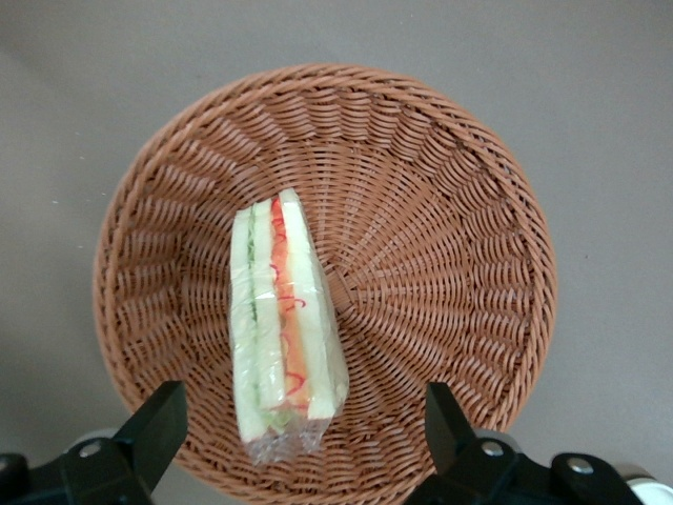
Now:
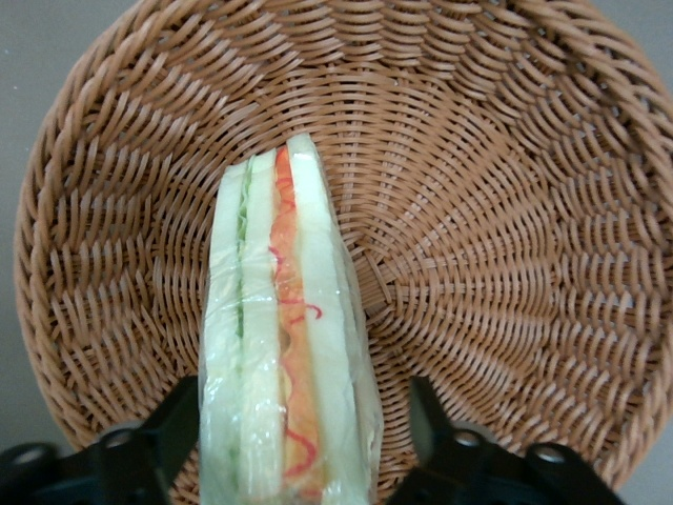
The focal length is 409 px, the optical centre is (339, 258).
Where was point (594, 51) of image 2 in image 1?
[470, 138]
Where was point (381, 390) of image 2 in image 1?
[350, 367]
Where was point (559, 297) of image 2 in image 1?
[474, 295]
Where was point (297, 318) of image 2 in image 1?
[290, 307]
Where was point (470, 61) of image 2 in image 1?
[399, 138]
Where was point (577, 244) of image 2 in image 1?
[482, 257]
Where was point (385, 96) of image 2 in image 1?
[345, 160]
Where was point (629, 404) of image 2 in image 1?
[515, 364]
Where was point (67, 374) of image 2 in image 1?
[127, 359]
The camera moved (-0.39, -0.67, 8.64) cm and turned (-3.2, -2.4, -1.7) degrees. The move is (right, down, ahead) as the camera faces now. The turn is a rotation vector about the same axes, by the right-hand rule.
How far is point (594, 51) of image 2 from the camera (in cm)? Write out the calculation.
Same point in image 1: (470, 138)
Lens distortion: small
Without the rotation = (470, 138) rotated by (3.2, 2.4, 1.7) degrees = (496, 115)
Disparity in x = 496 - 594 = -98 px
Pixels from centre = 496 - 339 = 157 px
Depth = (focal length * move right - pixels from centre * move ahead) / disparity = (409 * (-0.39) - 157 * 8.64) / (-98) = (-159.51 - 1356.48) / (-98) = -1515.99 / (-98) = 15.5 cm
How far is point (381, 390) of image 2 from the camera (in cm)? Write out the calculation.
Same point in image 1: (350, 367)
Lens distortion: small
Without the rotation = (350, 367) rotated by (3.2, 2.4, 1.7) degrees = (364, 344)
Disparity in y = 344 - 390 = -46 px
Pixels from centre = 344 - 258 = 86 px
Depth = (focal length * move down - pixels from centre * move ahead) / disparity = (409 * (-0.67) - 86 * 8.64) / (-46) = (-274.03 - 743.04) / (-46) = -1017.07 / (-46) = 22.1 cm
